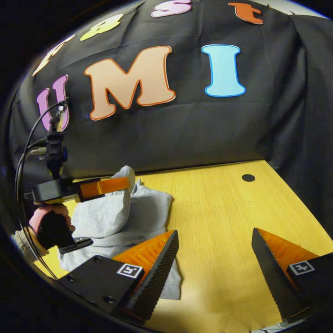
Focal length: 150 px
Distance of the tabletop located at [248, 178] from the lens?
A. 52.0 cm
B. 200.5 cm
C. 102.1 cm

A. 52.0 cm

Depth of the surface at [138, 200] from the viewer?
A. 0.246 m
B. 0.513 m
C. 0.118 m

B. 0.513 m

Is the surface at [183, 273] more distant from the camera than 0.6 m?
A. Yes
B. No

B. No

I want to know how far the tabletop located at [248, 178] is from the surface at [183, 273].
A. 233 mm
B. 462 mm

B. 462 mm

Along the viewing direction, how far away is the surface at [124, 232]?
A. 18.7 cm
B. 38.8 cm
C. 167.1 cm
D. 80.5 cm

B. 38.8 cm

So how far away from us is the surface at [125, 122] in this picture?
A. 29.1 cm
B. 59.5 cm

B. 59.5 cm

